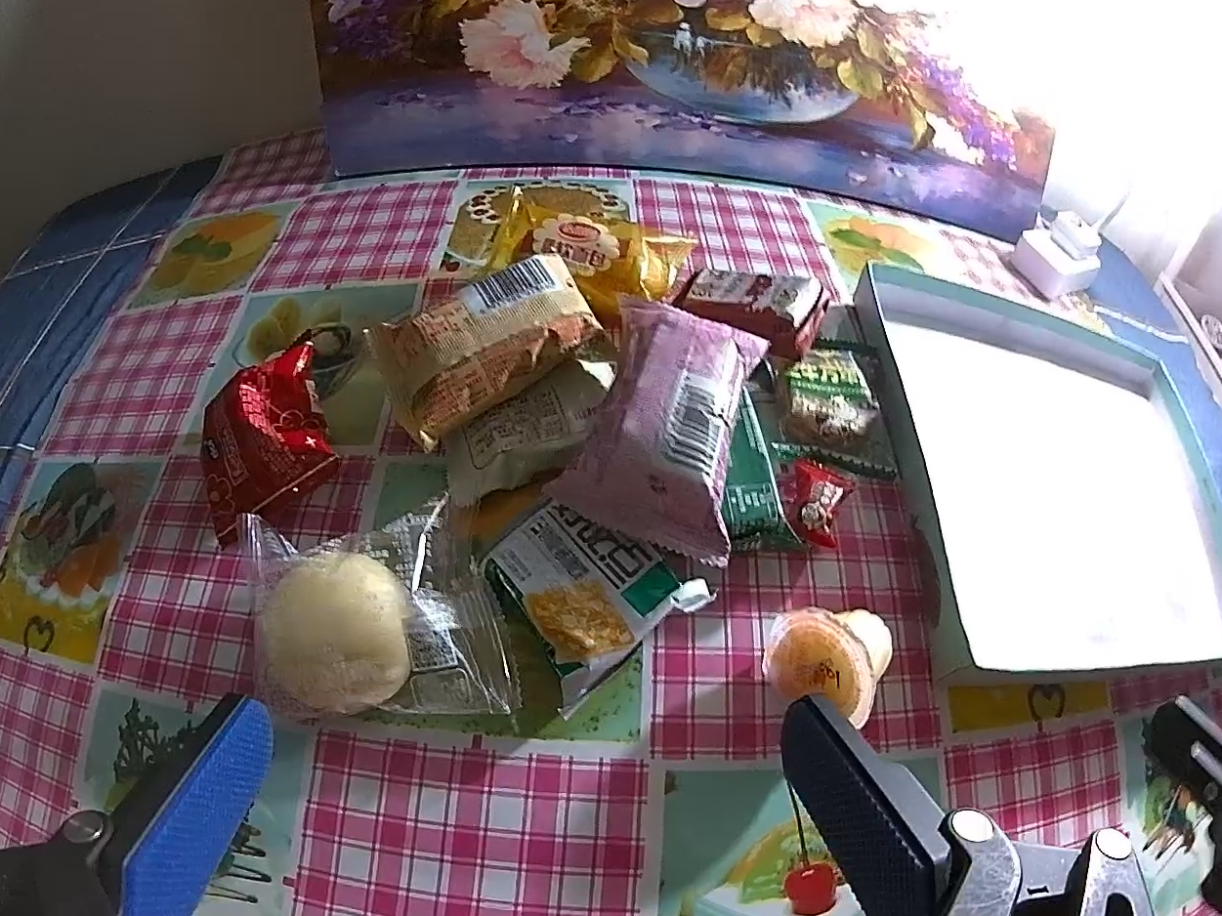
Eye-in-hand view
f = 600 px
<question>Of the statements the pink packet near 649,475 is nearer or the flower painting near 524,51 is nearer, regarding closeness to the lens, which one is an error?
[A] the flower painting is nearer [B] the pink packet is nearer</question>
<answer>[A] the flower painting is nearer</answer>
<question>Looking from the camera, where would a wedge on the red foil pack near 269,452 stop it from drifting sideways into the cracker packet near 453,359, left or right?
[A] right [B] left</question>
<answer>[A] right</answer>
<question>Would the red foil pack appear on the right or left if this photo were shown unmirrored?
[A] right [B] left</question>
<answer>[B] left</answer>
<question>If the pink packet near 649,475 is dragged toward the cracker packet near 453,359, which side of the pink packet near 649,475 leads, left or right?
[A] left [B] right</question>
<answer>[A] left</answer>
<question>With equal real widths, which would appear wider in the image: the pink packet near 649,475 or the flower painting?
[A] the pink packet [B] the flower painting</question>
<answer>[A] the pink packet</answer>
